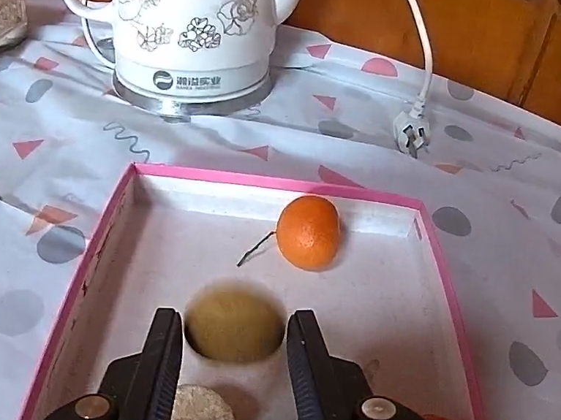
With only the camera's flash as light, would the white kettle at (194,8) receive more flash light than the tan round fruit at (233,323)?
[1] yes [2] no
2
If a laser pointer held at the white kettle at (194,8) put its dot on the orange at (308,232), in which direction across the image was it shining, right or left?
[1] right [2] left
1
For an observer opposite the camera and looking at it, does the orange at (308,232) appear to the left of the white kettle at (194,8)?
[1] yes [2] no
1
